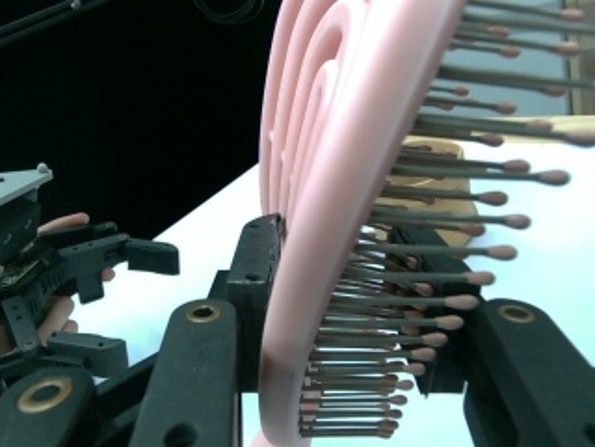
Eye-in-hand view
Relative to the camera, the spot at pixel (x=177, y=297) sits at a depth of 0.433 m.
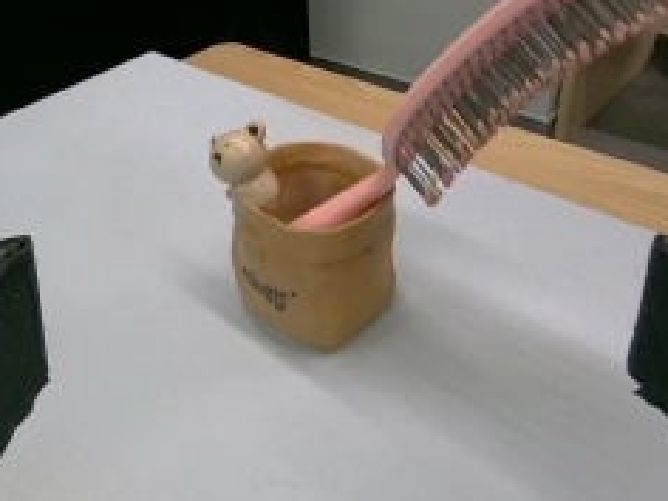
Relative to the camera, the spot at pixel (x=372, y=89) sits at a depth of 0.571 m.
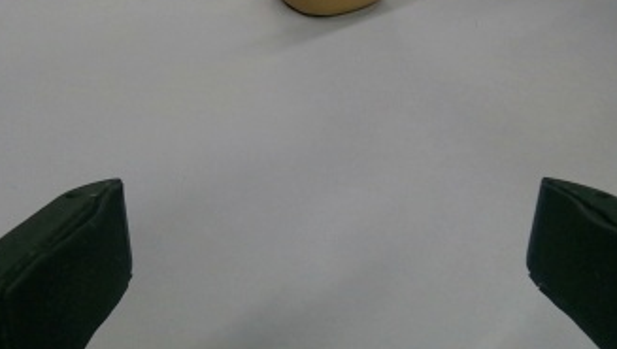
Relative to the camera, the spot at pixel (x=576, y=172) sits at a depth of 0.198 m.
